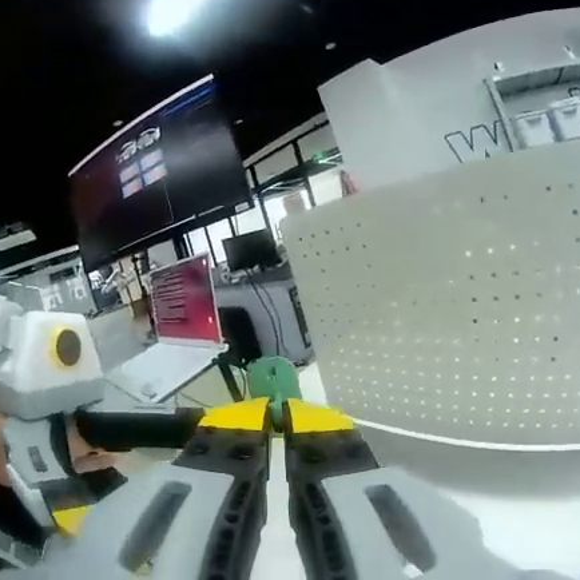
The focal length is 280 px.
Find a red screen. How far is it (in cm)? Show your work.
Location: (182, 300)
Edges: (176, 262), (190, 341)
Size in the image = sqrt((190 - 176)^2 + (341 - 262)^2) = 80 px
Real size: about 23.0 cm
Depth = focal length * real size / size in the image = 280 * 23.0 / 80 = 80.5 cm
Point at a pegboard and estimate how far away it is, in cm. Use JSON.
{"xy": [496, 300], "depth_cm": 22.7}
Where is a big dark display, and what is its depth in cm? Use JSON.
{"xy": [150, 171], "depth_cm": 63.0}
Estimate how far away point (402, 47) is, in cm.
192.8
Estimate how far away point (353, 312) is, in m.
0.378
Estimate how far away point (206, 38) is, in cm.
163.3
